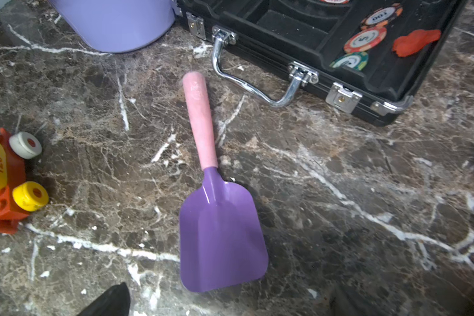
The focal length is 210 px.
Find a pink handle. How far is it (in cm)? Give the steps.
Position in the image: (194, 80)
Edges: (192, 71), (209, 166)
Size in pixels = √((209 − 192)² + (166 − 71)²) = 97 px
True size ≈ 9.7 cm
Distance from the camera = focal length × true size ÷ size in pixels = 210 × 9.7 ÷ 97 = 21.0 cm
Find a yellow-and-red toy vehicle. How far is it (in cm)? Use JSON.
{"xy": [6, 190], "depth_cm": 20.2}
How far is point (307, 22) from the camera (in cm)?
26.6
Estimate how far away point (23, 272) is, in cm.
20.1
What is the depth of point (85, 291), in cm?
18.9
